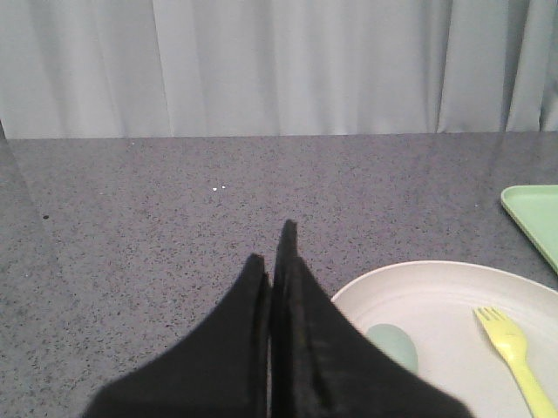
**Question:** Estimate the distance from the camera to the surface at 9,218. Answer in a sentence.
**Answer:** From where the picture was taken, the surface at 9,218 is about 0.52 meters away.

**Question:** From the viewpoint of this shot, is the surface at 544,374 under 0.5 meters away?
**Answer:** Yes.

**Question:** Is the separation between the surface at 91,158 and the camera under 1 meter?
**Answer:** Yes.

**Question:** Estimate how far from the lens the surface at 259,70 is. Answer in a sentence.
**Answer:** The camera sees the surface at 259,70 at a depth of 0.67 meters.

